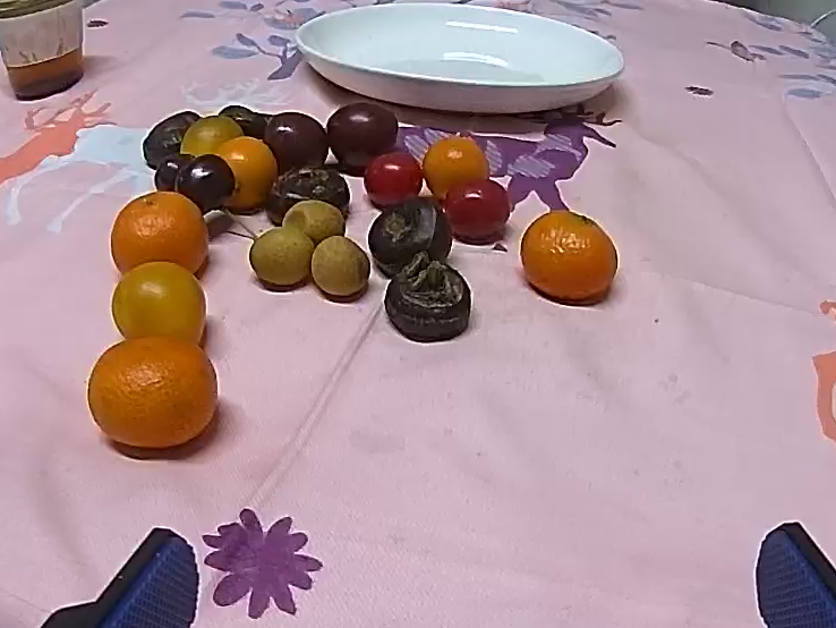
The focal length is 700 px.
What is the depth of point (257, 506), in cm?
19.3
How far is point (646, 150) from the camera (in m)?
0.441
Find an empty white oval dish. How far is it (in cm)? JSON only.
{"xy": [460, 57], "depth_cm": 56.2}
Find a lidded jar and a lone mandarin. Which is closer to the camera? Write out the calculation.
Lidded jar: at (36, 30), depth ≈ 43.2 cm
Lone mandarin: at (568, 256), depth ≈ 29.3 cm
Comparison: 29.3 < 43.2
Closer: lone mandarin
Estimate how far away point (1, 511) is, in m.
0.172
